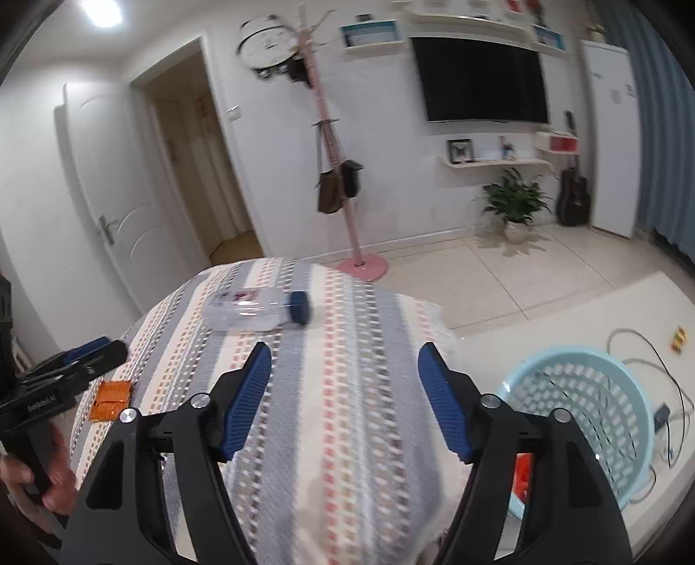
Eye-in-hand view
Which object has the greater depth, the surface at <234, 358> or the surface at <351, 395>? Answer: The surface at <234, 358>.
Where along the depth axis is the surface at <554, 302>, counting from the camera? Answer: ~1.146 metres.
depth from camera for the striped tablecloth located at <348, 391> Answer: ~0.241 metres.
